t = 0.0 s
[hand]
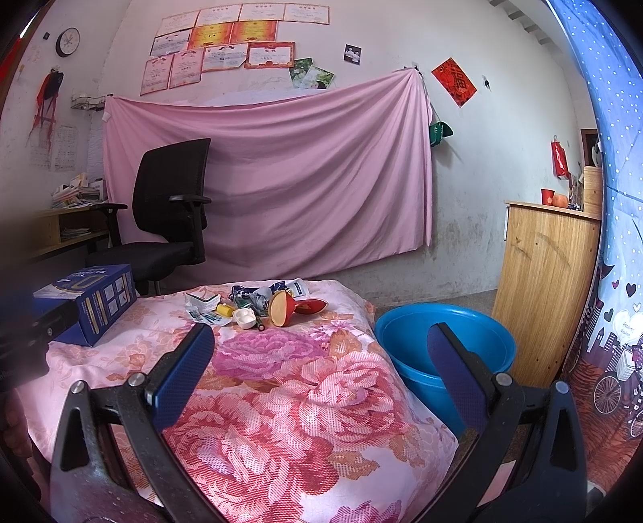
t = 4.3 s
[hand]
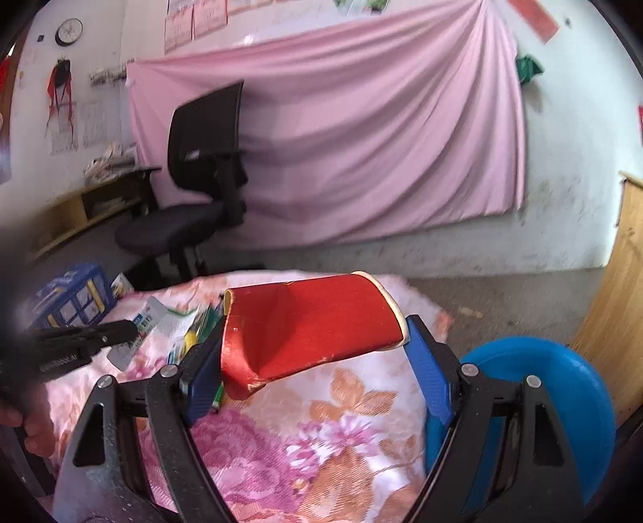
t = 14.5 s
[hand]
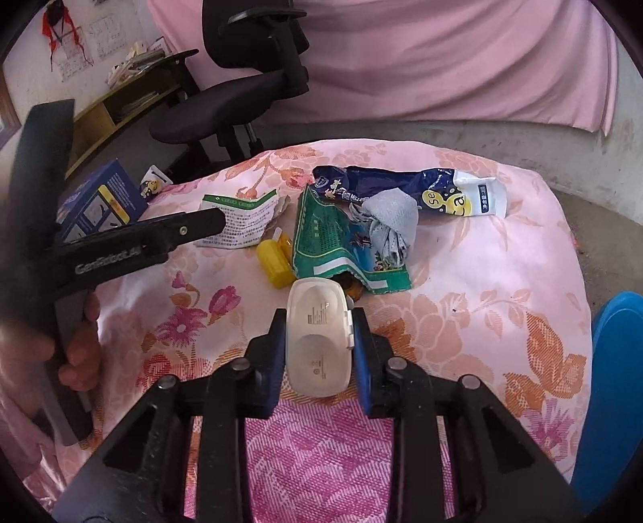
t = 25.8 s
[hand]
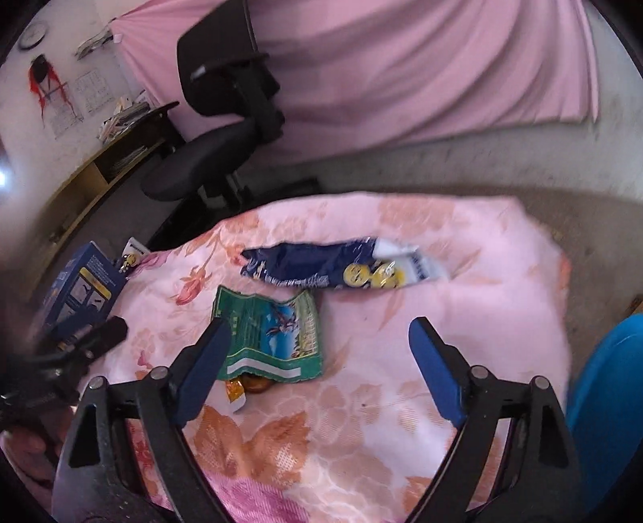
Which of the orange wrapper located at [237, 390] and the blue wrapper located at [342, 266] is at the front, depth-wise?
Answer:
orange wrapper
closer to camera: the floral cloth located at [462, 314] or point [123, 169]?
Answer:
floral cloth located at [462, 314]
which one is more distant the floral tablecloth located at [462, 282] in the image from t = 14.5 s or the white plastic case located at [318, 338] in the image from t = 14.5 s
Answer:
floral tablecloth
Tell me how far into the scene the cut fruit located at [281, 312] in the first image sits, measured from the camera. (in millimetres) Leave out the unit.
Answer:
335
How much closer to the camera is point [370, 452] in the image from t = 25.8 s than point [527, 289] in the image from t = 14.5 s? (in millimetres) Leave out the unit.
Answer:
22
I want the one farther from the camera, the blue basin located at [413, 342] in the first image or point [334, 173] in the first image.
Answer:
point [334, 173] in the first image
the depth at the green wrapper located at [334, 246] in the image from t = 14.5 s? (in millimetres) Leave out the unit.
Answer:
135
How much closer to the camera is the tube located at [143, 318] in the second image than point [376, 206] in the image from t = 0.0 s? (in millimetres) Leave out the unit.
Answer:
1086
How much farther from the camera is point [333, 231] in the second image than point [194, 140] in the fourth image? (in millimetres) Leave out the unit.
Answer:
274
